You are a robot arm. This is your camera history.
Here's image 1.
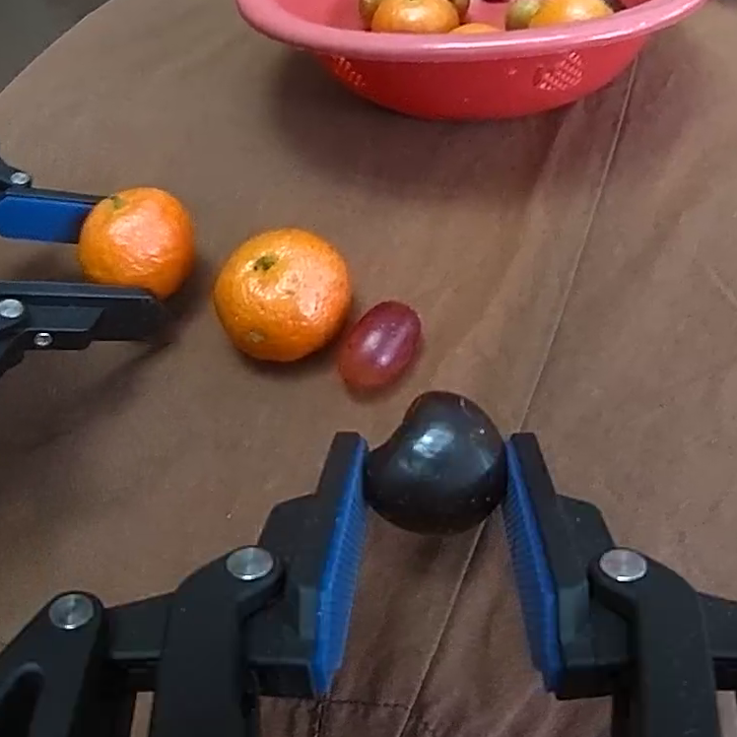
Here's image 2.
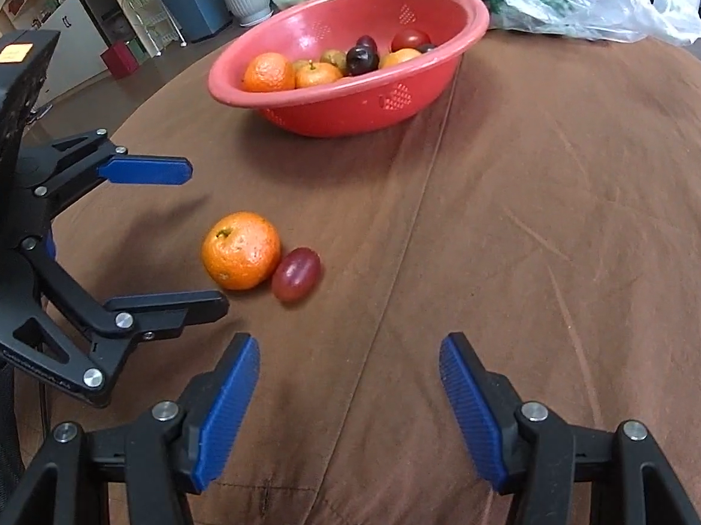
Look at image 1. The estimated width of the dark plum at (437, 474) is 2.7cm.
